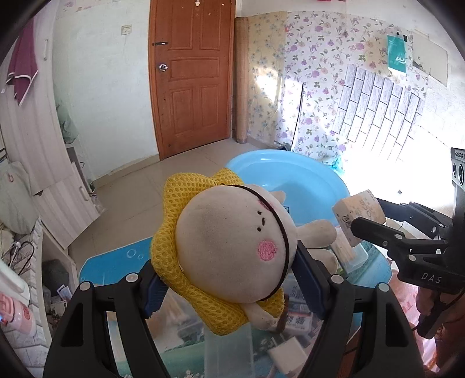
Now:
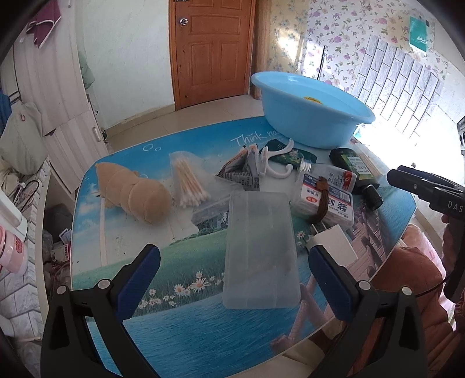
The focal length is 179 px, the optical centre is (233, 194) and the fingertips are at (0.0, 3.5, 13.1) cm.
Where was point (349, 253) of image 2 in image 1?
[301, 358]
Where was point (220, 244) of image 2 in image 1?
[200, 353]
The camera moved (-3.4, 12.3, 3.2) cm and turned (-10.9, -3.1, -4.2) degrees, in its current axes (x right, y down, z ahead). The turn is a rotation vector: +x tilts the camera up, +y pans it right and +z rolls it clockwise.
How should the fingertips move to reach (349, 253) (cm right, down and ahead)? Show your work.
Match in image 1: (301, 358)
Lens distortion: large, but it mostly cancels out here
Corrected for the turn = (301, 358) rotated by (10.9, 3.1, 4.2) degrees = (292, 310)
Disparity in x = 292 - 349 = -57 px
Pixels from centre = 292 - 233 = 59 px
Depth = (focal length * move right - pixels from centre * move ahead) / disparity = (179 * (-3.4) - 59 * 3.2) / (-57) = (-608.6 - 188.8) / (-57) = -797.4 / (-57) = 14.0 cm
Right of the camera ≈ 11.2 cm
Down from the camera ≈ 5.6 cm
From the fingertips = (right, down, depth) - fingertips = (11.2, 5.6, 14.0) - (0.0, 3.5, 13.1) = (11.2, 2.1, 0.9) cm
If I closed now, would that point be between the fingertips? no
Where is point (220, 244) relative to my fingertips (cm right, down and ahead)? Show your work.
Match in image 1: (200, 353)
Lens distortion: too large to triangulate
Estimated depth ≈ 17.3 cm
Right of the camera ≈ -1.3 cm
Down from the camera ≈ 5.0 cm
From the fingertips = (right, down, depth) - fingertips = (-1.3, 5.0, 17.3) - (0.0, 3.5, 13.1) = (-1.3, 1.5, 4.2) cm
If I closed now, would that point be between the fingertips? no
